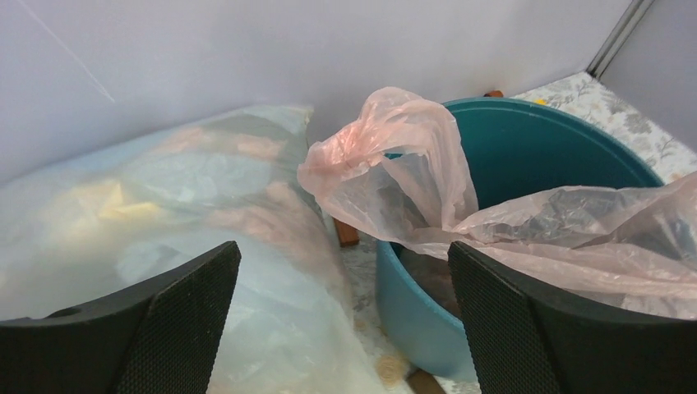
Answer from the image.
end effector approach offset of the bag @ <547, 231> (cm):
7.4
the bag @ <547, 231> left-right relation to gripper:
right
